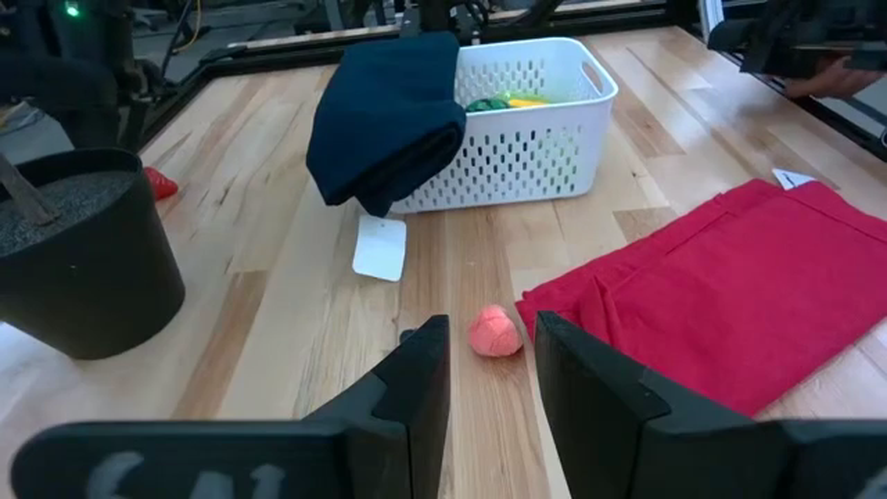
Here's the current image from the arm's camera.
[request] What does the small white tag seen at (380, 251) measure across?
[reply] 3.5 centimeters
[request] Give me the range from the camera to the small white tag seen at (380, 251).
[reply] 32.4 centimeters
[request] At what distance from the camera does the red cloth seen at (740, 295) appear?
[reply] 26.5 centimeters
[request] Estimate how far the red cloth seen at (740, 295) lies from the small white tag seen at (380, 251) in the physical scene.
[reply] 23.2 centimeters
